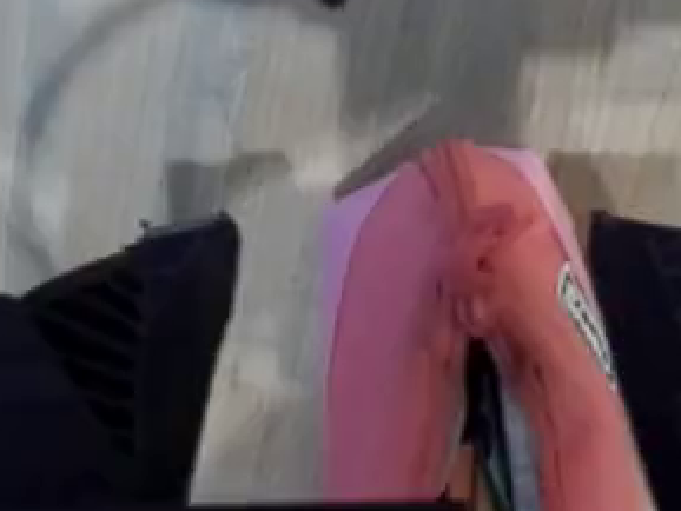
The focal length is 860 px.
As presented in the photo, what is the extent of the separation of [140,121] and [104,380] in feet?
0.491

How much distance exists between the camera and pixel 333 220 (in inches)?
11.38

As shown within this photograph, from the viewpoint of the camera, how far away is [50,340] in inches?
6.60

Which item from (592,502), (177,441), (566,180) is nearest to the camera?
(177,441)

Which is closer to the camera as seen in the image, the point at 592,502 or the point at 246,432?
the point at 592,502

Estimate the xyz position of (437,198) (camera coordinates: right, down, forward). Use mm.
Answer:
(27, -16, 237)

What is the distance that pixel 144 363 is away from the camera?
163 millimetres

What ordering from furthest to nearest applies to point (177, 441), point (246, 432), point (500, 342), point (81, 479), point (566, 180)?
point (246, 432), point (566, 180), point (500, 342), point (177, 441), point (81, 479)

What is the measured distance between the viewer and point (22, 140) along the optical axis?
298 mm

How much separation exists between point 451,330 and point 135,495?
0.096m

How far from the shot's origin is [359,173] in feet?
0.958

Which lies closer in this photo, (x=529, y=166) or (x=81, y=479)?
(x=81, y=479)

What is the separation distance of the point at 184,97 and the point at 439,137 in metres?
0.086

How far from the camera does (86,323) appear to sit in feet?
0.567

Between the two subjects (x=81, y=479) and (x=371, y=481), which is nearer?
(x=81, y=479)

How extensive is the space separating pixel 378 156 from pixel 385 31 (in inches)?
1.65

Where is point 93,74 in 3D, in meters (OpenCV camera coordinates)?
(-0.081, -0.060, 0.288)

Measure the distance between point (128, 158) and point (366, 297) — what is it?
10.0cm

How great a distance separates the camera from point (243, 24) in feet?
0.911

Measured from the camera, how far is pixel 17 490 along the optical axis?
0.137 m

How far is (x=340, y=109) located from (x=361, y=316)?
72 millimetres

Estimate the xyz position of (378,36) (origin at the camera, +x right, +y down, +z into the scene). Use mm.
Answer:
(12, -71, 275)

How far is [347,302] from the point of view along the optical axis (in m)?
0.269
